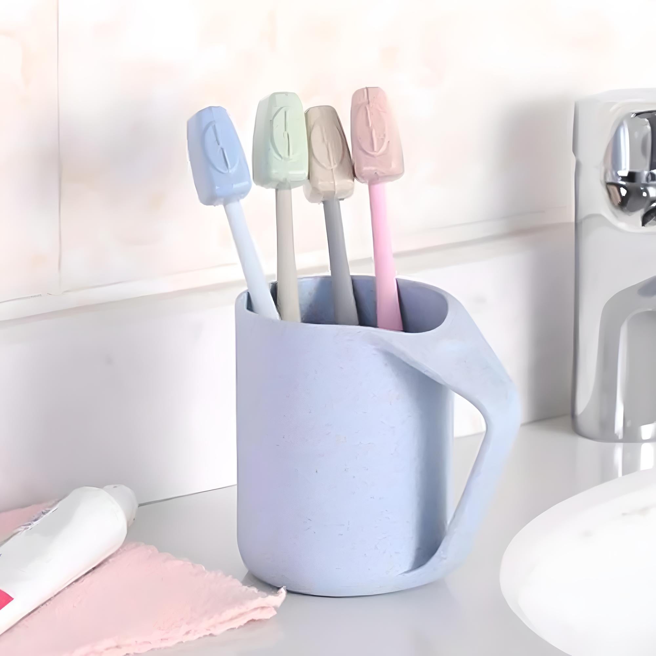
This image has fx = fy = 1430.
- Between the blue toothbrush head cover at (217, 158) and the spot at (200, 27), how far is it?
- 5.4 inches
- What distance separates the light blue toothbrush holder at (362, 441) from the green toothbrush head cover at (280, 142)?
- 4.7 inches
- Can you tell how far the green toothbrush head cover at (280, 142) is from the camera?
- 21.6 inches
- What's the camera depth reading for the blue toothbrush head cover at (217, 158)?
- 21.1 inches
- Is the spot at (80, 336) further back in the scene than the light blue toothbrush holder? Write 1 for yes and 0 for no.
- 1
